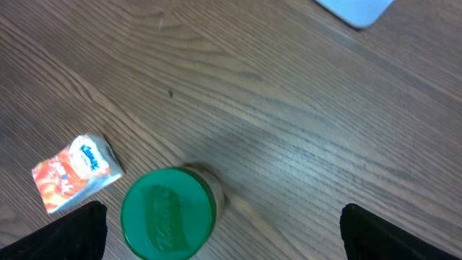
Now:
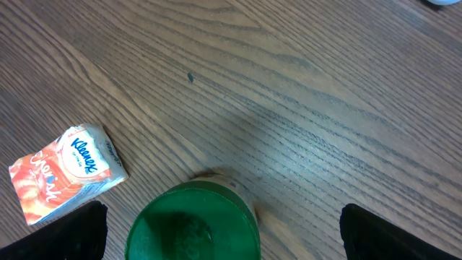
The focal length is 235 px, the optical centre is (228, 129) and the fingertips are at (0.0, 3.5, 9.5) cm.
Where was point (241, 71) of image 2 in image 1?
[210, 86]
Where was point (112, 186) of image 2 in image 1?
[111, 182]
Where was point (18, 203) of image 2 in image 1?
[39, 199]
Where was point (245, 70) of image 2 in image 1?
[213, 85]
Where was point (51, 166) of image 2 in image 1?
[65, 166]
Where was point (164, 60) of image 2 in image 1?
[150, 81]
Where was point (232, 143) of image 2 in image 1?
[205, 143]
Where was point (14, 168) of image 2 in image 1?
[35, 171]
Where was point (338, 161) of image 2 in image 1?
[288, 152]
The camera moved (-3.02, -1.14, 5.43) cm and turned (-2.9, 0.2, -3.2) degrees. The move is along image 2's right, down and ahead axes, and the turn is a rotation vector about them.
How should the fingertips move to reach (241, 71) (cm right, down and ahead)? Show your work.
Match in image 1: (210, 86)
Lens distortion: small
Without the rotation = (210, 86) rotated by (2.9, -0.2, 3.2) degrees = (212, 73)
Disparity in x = 212 - 241 = -29 px
Pixels from centre = 212 - 228 = -16 px
Depth = (focal length · move right - pixels from centre · move ahead) / disparity = (235 · (-3.02) - (-16) · 5.43) / (-29) = (-709.7 - (-86.88)) / (-29) = -622.82 / (-29) = 21.5 cm
Right of the camera = (x - centre x) · depth / focal length = (241 - 228) · 21.5 / 235 = 1.2 cm
Down from the camera = (y - centre y) · depth / focal length = (71 - 129) · 21.5 / 235 = -5.3 cm
Offset = (right, down, depth) - fingertips = (1.2, -5.3, 21.5) - (0.0, 3.5, 9.5) = (1.2, -8.8, 12.0) cm
If I closed now, would that point be between the fingertips? no
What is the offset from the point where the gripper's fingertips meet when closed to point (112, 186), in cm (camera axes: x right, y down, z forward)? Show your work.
Match in image 1: (111, 182)
Lens distortion: small
Without the rotation = (111, 182) rotated by (2.9, -0.2, 3.2) degrees = (109, 163)
Disparity in y = 163 - 186 = -23 px
Pixels from centre = 163 - 129 = 34 px
Depth = (focal length · move down - pixels from centre · move ahead) / disparity = (235 · (-1.14) - 34 · 5.43) / (-23) = (-267.9 - 184.62) / (-23) = -452.52 / (-23) = 19.7 cm
Right of the camera ≈ -9.9 cm
Down from the camera ≈ 4.9 cm
Offset = (right, down, depth) - fingertips = (-9.9, 4.9, 19.7) - (0.0, 3.5, 9.5) = (-9.9, 1.4, 10.2) cm
If I closed now, would that point be between the fingertips? no
